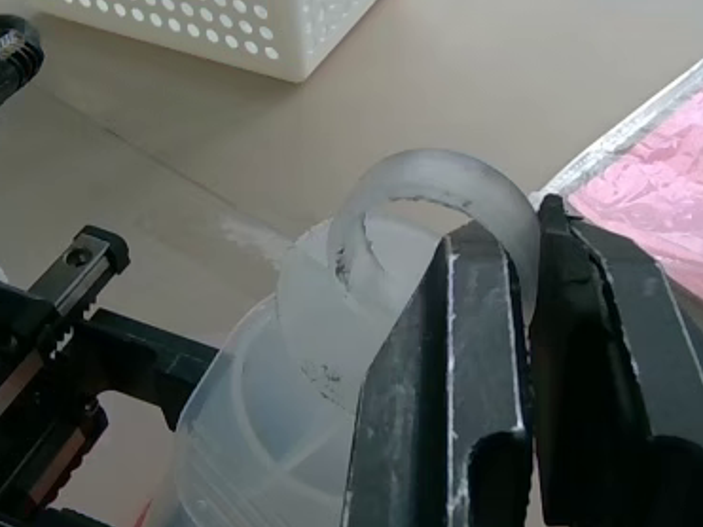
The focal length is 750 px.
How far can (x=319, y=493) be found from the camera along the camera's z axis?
0.146 metres

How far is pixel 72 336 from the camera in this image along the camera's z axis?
0.186 m

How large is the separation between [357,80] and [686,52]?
0.688 ft

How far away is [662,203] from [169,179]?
25.5 centimetres

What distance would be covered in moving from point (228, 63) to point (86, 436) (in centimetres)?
30.8

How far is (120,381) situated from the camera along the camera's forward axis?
7.65 inches

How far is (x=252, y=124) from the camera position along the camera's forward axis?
16.71 inches

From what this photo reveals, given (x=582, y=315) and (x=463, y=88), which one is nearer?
(x=582, y=315)

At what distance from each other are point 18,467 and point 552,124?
325mm

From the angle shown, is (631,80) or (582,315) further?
(631,80)

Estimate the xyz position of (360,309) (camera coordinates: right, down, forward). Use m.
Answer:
(0.002, 0.006, 0.105)

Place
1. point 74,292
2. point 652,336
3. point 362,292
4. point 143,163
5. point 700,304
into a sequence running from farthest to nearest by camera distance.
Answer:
point 143,163
point 700,304
point 74,292
point 362,292
point 652,336

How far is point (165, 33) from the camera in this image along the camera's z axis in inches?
18.07

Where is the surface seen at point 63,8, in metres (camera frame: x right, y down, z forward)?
(-0.184, -0.164, 0.488)

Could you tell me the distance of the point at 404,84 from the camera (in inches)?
17.21

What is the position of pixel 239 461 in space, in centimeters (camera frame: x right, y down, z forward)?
(-2.1, 3.9, 15.2)

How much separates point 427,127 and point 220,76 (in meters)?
0.132

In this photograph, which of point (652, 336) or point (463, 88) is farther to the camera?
point (463, 88)

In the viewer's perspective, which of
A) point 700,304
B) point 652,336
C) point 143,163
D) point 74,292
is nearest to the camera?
point 652,336

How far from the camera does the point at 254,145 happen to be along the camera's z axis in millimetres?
415

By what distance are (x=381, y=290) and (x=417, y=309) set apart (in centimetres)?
3.1

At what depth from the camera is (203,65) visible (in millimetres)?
460

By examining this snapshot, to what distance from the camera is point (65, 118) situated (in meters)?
0.440
